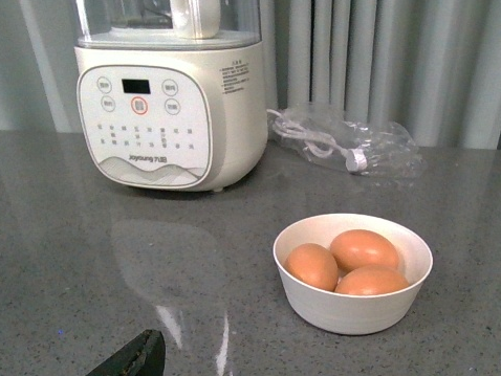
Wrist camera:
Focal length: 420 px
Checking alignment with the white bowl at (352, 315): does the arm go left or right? Right, that's it.
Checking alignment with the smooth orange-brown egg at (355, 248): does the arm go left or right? Right, that's it.
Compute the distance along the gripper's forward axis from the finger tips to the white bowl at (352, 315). The white bowl at (352, 315) is 5.6 in ahead.
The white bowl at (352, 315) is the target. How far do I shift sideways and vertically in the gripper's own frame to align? Go 1.2 in right and 4.3 in down.
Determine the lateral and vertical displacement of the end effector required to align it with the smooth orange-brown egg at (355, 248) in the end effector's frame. Shift 1.6 in right and 3.8 in down.
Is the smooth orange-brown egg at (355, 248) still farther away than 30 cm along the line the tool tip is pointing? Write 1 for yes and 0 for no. 0
